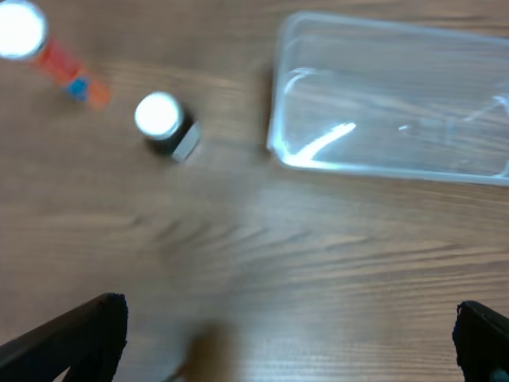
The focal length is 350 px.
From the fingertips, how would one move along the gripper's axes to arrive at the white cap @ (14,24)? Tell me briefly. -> Move 7.0 inches left, 2.8 inches up and 6.9 inches forward.
